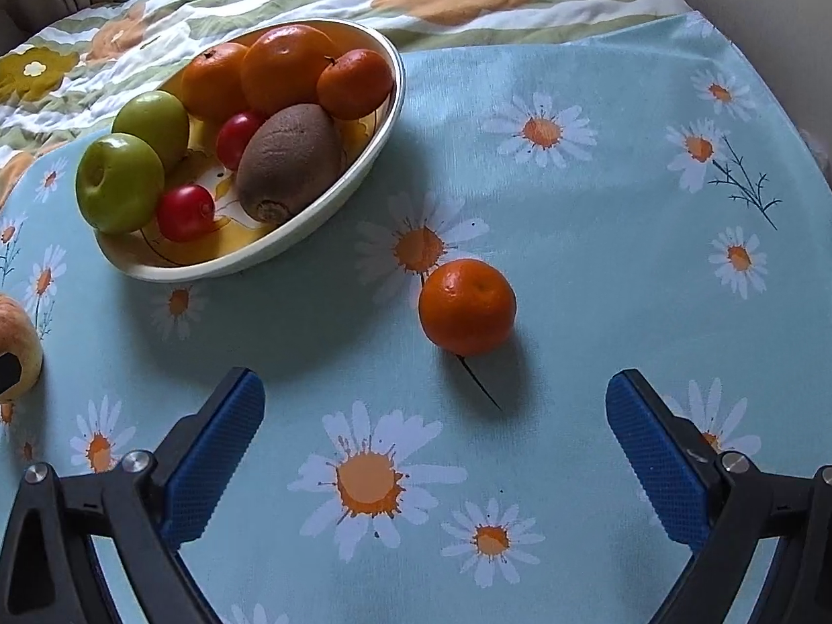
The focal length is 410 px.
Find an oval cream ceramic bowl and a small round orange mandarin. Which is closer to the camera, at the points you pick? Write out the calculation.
Oval cream ceramic bowl: at (388, 121), depth ≈ 18.0 cm
Small round orange mandarin: at (467, 306), depth ≈ 14.1 cm
Comparison: 14.1 < 18.0
Closer to the camera: small round orange mandarin
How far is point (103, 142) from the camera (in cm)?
14.8
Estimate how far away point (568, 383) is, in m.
0.152
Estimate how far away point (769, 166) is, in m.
0.191
